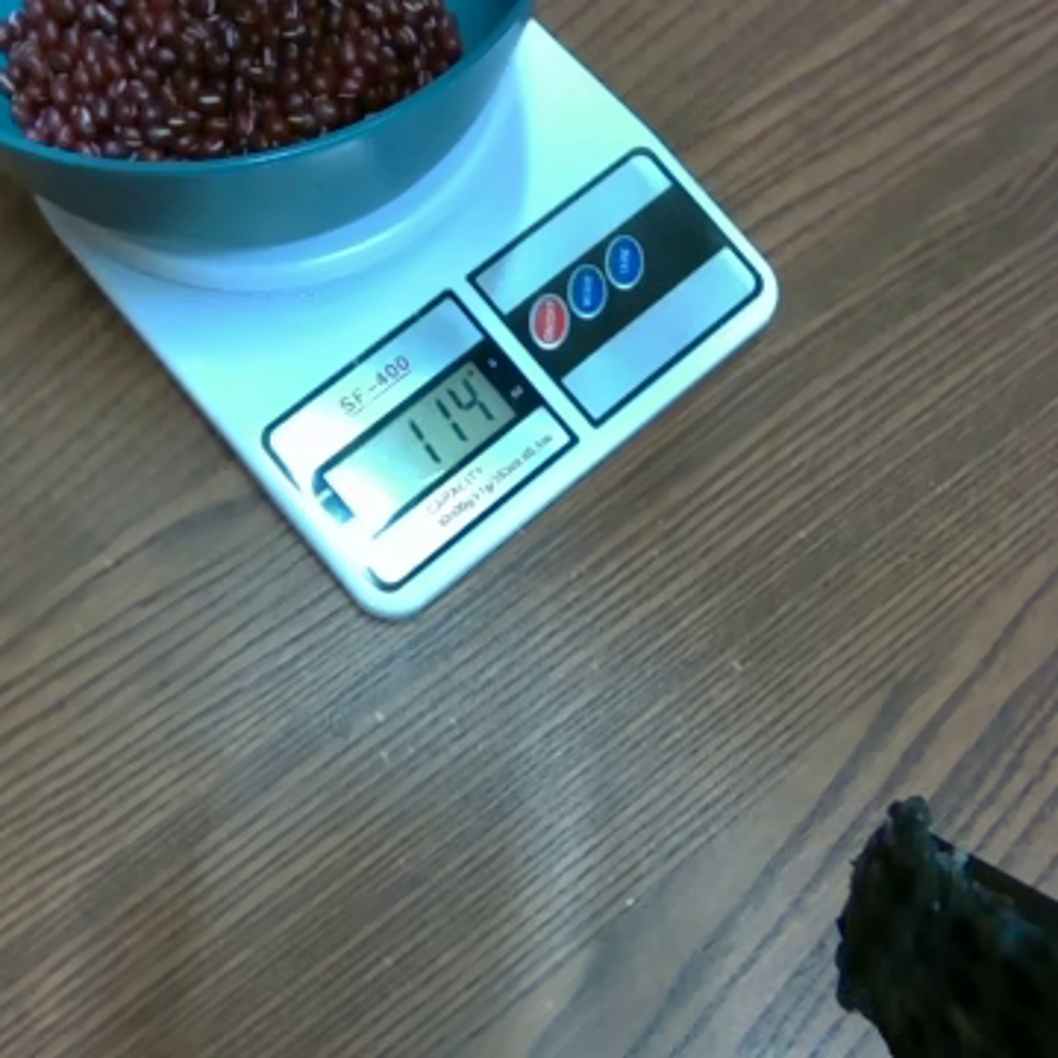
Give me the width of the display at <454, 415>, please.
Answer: 2.2 centimetres
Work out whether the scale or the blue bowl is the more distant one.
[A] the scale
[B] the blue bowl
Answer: [A] the scale
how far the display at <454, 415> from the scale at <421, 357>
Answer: 1.9 centimetres
